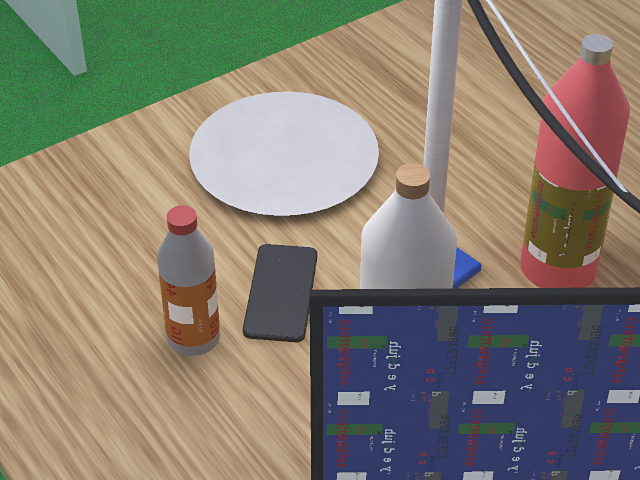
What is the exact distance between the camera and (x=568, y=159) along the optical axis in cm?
139.2

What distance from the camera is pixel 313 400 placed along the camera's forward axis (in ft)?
3.213

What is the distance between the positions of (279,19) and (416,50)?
1.485m

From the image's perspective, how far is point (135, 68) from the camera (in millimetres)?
3150

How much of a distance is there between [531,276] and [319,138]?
342mm

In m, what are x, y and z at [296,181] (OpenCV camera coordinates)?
(-0.028, -0.071, 1.652)

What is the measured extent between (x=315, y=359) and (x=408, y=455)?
0.131 m

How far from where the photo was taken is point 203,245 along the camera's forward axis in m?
1.376

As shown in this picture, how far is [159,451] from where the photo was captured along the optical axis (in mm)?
1369

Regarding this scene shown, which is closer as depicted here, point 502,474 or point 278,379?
point 502,474

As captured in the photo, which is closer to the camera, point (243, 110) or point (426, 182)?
point (426, 182)

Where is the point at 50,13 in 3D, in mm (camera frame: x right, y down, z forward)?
(-610, -512, 3085)

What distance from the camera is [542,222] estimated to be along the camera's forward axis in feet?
4.818

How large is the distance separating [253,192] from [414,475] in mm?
655

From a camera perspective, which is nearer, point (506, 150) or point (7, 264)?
point (7, 264)

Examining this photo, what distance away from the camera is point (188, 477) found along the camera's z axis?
1347 mm

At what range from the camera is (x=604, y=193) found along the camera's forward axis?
1.430m
